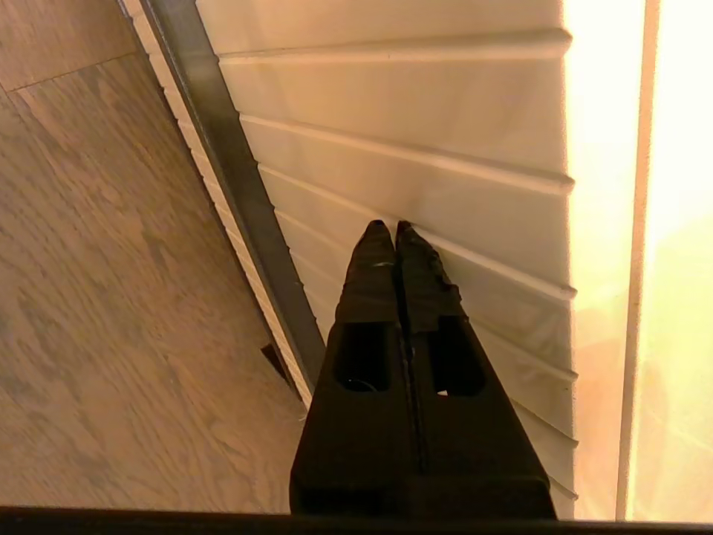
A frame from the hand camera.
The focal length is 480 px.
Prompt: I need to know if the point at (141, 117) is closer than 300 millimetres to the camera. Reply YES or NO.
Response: NO.

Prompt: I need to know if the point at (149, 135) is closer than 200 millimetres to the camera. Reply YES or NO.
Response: NO.

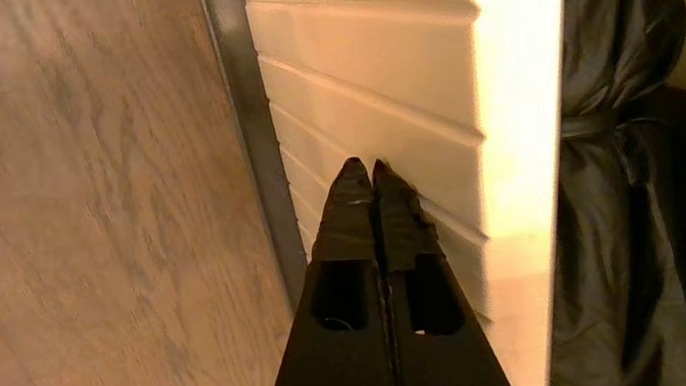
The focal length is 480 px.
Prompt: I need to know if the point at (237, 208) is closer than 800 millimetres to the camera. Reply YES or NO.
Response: YES.

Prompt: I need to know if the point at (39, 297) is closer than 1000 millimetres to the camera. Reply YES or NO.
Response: YES.

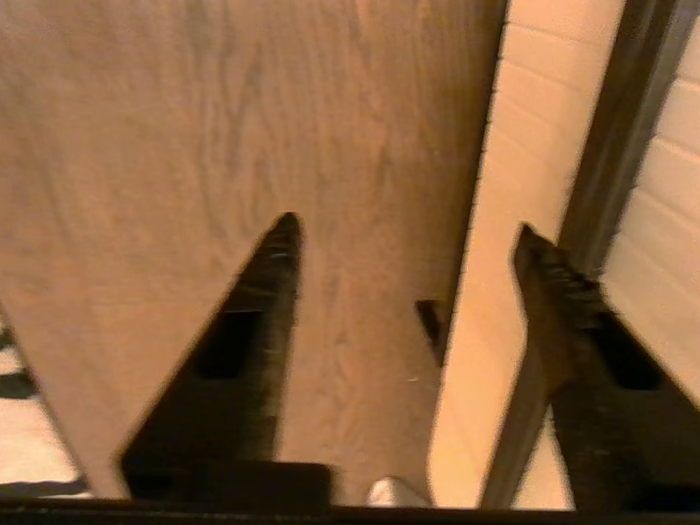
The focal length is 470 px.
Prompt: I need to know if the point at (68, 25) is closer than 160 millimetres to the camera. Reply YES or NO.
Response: NO.

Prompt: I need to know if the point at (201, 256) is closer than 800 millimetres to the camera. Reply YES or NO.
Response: YES.

